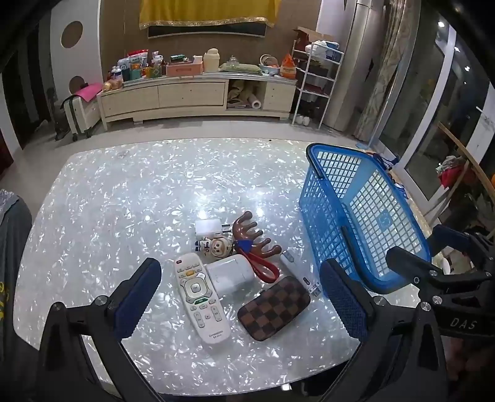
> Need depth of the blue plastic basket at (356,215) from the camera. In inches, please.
Approx. 15.5 inches
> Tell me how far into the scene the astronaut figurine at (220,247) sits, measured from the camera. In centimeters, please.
Approx. 29.6 centimeters
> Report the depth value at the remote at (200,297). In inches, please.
Approx. 9.7 inches
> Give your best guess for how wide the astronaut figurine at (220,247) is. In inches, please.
Approx. 1.5 inches
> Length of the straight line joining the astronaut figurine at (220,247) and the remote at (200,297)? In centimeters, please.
Approx. 8.7 centimeters
